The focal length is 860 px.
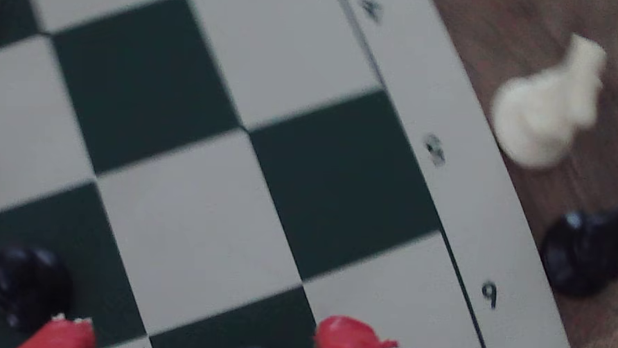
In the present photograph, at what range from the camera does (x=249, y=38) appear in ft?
0.69

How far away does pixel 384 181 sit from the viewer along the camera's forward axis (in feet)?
0.68

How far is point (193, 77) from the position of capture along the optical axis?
0.20m

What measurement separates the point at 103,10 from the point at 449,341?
11.6 cm

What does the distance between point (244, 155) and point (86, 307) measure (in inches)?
2.02

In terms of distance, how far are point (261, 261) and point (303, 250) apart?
1.0 cm

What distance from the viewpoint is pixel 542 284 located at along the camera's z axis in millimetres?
207

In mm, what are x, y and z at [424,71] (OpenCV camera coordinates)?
(30, -26, 215)

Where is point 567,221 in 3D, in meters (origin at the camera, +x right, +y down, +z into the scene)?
(0.065, 0.012, 0.206)

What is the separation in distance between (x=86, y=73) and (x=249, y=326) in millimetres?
71

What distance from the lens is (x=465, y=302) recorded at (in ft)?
0.67

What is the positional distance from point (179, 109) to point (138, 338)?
55 mm

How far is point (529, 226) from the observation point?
0.693 ft

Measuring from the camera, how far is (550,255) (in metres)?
0.21

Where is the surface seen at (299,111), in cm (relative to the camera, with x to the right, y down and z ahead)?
(-0.2, -1.5, 20.7)

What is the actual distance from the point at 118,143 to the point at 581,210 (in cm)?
11.9

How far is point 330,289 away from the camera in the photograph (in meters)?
0.20

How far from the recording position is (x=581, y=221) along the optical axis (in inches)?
8.06
